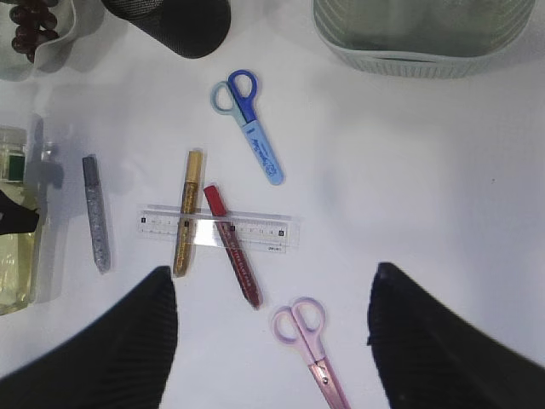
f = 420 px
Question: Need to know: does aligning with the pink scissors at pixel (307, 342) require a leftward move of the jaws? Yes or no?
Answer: No.

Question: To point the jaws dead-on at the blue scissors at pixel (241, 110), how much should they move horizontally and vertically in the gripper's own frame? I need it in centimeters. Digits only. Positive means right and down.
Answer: (-2.3, 2.9)

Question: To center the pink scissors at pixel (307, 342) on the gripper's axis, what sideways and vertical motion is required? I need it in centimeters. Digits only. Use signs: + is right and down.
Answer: (3.8, 21.8)

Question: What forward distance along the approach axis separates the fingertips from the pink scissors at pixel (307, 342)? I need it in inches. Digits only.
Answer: 7.6

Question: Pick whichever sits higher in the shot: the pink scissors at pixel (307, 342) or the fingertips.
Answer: The fingertips.

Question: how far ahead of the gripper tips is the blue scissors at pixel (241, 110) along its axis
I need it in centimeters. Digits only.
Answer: 31.5

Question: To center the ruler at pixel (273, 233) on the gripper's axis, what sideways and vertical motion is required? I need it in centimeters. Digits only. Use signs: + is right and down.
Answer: (0.8, 13.6)

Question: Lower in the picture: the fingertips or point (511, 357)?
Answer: Point (511, 357).

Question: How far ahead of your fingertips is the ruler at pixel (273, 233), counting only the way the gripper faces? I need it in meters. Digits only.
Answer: 0.252

